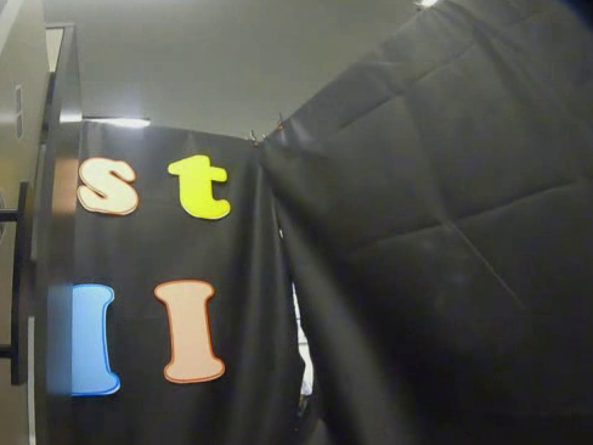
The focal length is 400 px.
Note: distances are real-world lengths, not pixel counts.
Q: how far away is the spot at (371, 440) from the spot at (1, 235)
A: 86.6 cm
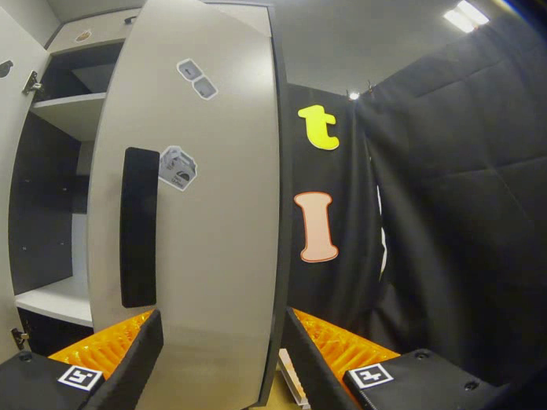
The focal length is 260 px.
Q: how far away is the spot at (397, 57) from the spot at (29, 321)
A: 195.2 cm
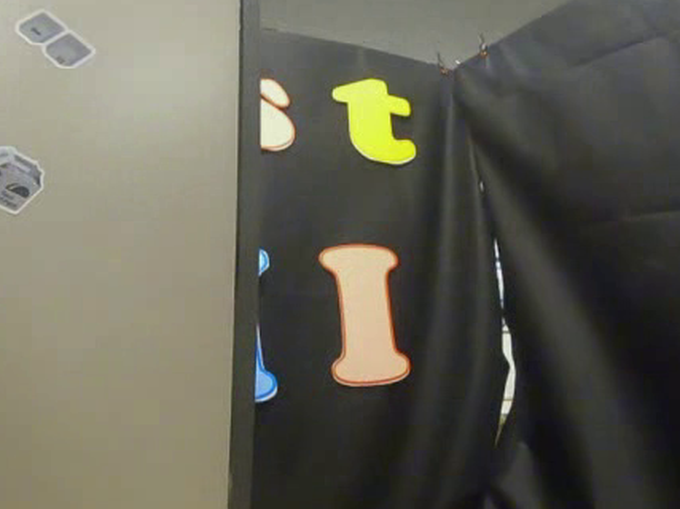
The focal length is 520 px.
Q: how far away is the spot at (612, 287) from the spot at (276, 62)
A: 91.8 cm
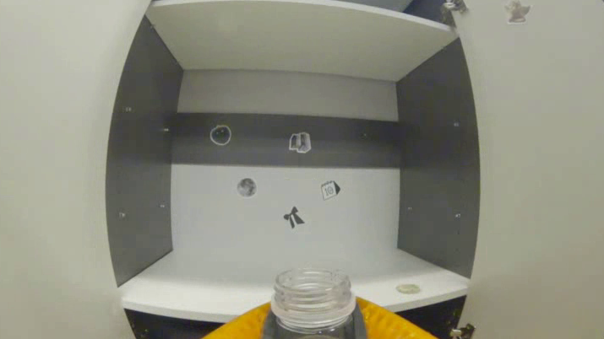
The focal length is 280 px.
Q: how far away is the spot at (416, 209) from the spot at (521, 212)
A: 27.9 cm
